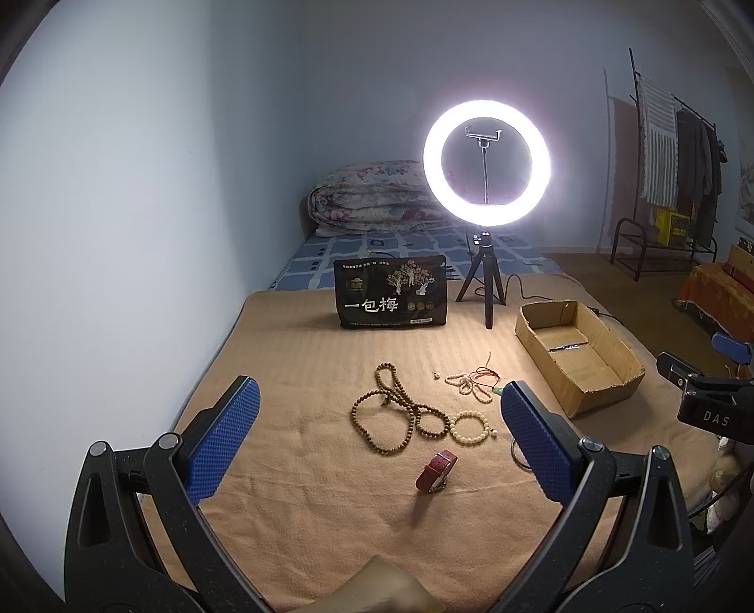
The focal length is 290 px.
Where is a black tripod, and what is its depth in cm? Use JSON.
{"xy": [485, 256], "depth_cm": 59.9}
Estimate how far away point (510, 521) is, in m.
0.240
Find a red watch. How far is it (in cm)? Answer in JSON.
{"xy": [430, 479], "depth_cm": 27.7}
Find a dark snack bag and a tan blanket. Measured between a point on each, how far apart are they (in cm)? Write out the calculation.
Dark snack bag: at (378, 292), depth ~ 61.3 cm
Tan blanket: at (305, 503), depth ~ 28.8 cm
Gap in the image plane ~ 28.3 cm
Depth gap = 61.3 - 28.8 = 32.5 cm
Distance = sqrt(gap in the image plane**2 + depth gap**2) = sqrt(28.3**2 + 32.5**2) = 43.1 cm
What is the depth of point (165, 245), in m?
0.420
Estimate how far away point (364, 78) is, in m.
1.321
